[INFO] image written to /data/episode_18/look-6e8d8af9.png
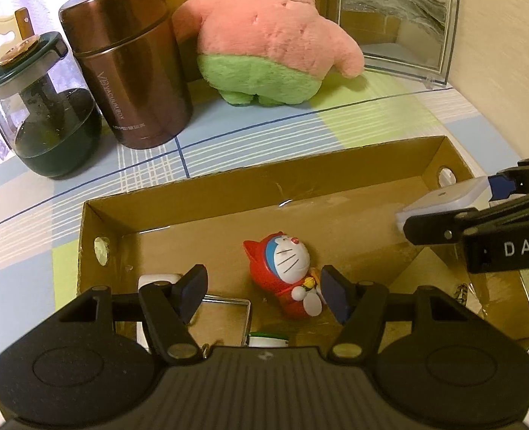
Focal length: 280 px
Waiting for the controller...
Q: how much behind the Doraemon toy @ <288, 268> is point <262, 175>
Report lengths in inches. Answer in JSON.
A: {"value_in": 1.1}
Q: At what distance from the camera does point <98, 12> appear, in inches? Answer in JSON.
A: {"value_in": 6.6}
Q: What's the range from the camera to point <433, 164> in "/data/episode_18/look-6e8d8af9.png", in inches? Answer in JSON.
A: {"value_in": 9.9}
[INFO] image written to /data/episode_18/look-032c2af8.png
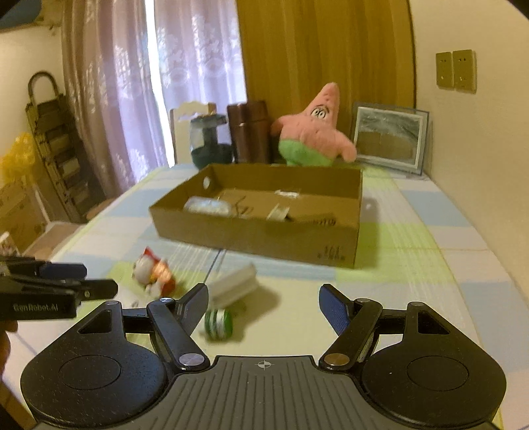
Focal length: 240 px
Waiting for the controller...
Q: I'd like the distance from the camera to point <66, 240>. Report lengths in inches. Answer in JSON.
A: {"value_in": 38.4}
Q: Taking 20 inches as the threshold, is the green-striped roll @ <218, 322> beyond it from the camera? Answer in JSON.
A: {"value": false}
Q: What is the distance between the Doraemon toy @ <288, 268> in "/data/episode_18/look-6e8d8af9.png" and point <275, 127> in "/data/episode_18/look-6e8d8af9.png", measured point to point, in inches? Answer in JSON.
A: {"value_in": 7.4}
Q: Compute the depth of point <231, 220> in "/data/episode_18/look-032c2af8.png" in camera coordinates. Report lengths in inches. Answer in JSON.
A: {"value_in": 13.1}
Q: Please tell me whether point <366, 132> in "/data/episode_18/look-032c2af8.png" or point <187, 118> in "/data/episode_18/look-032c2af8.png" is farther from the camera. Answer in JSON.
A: {"value": "point <187, 118> in \"/data/episode_18/look-032c2af8.png\""}
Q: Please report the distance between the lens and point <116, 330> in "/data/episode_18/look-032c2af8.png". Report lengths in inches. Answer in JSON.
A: {"value_in": 2.4}
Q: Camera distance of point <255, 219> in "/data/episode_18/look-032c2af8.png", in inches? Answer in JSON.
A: {"value_in": 12.5}
